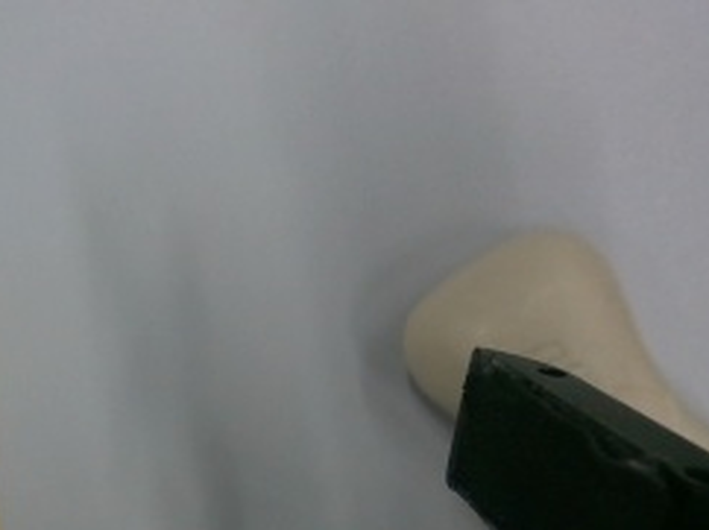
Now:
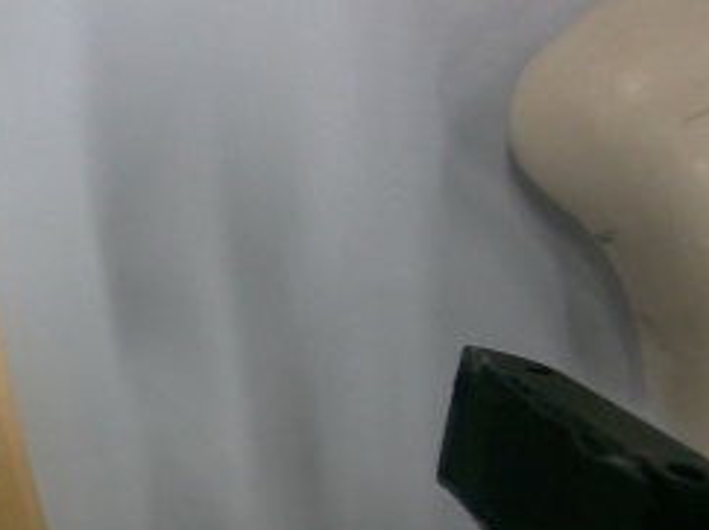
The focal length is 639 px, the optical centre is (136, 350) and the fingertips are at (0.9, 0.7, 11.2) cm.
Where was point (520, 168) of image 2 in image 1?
[418, 384]
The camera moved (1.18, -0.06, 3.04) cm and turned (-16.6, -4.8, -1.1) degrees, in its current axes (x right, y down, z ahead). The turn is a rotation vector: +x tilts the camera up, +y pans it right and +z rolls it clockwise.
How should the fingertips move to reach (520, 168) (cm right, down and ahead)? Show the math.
Match in image 1: (418, 384)
Lens distortion: small
Without the rotation = (418, 384) rotated by (16.6, 4.8, 1.1) degrees = (495, 200)
Parallax in y = 200 - 168 = 32 px
Pixels from centre = 200 - 350 = -150 px
Depth = (focal length * move down - pixels from centre * move ahead) / parallax = (639 * (-0.06) - (-150) * 3.04) / 32 = (-38.34 - (-456)) / 32 = 417.66 / 32 = 13.1 cm
Right of the camera = (x - centre x) * depth / focal length = (520 - 136) * 13.1 / 639 = 7.9 cm
Down from the camera = (y - centre y) * depth / focal length = (168 - 350) * 13.1 / 639 = -3.7 cm
From the fingertips = (right, down, depth) - fingertips = (7.9, -3.7, 13.1) - (0.9, 0.7, 11.2) = (7.0, -4.4, 1.9) cm
Between the fingers? no
